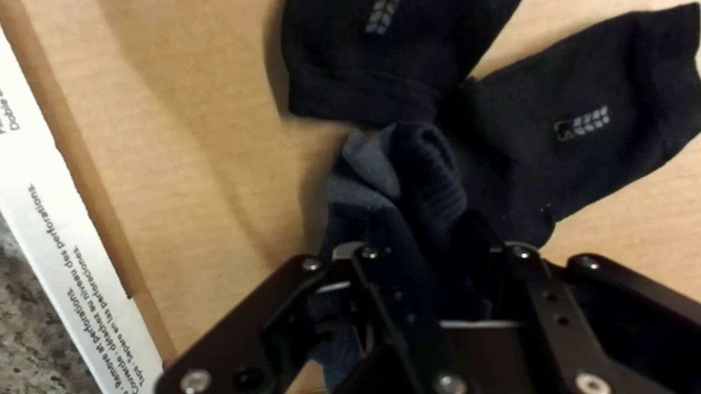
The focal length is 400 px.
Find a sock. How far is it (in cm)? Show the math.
Pixel: (575, 121)
Edges: (557, 43), (620, 187)
Size in the image = √((620 − 557)² + (187 − 43)²) = 157 px
Physical size ≈ 7.0 cm
Depth = focal length × physical size ÷ size in the image = 400 × 7.0 ÷ 157 = 17.8 cm
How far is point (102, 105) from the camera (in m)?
0.17
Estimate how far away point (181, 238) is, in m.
0.19
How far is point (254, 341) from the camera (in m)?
0.09
